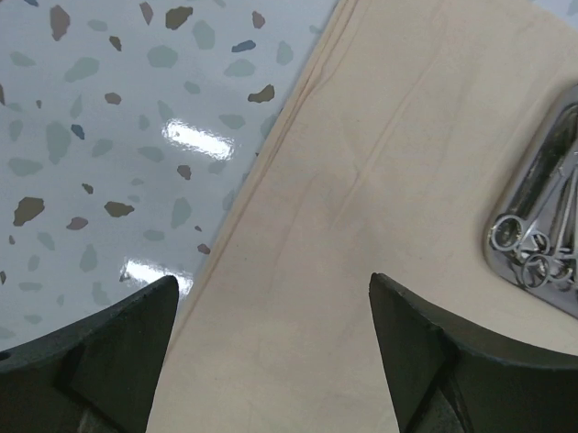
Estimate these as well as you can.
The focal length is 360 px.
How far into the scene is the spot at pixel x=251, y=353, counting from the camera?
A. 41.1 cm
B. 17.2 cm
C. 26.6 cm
C
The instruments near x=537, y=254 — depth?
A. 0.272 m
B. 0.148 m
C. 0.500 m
A
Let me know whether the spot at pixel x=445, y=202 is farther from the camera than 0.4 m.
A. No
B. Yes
A
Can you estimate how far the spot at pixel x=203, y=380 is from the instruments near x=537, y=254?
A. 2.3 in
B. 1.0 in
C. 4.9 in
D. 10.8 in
D
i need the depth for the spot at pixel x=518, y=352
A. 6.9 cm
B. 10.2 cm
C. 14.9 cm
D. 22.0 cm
A
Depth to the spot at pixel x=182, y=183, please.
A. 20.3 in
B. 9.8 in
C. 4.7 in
B
